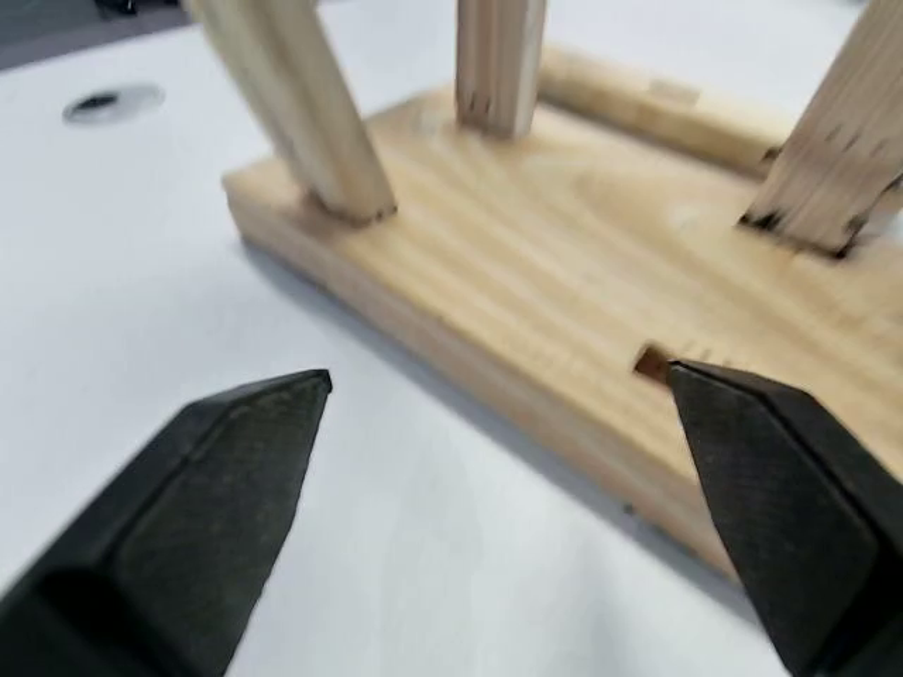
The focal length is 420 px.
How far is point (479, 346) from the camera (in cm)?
14.5
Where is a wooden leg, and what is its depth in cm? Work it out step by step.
Position in the image: (500, 31)
Opposite edges: (458, 67), (538, 69)
Span in the image = sqrt((538 - 458)^2 + (69 - 67)^2) = 80 px
True span: about 4.2 cm
Distance from the camera = focal length * true span / span in the image = 420 * 4.2 / 80 = 22.1 cm
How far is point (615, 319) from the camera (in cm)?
15.5
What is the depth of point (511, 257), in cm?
17.4
